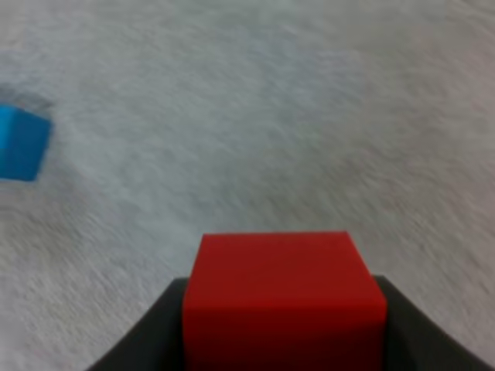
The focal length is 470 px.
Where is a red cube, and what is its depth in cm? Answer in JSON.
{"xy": [275, 301], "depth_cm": 9.9}
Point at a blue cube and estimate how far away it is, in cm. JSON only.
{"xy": [25, 131], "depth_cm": 26.8}
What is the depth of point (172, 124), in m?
0.275
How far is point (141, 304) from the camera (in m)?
0.275
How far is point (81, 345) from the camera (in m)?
0.277
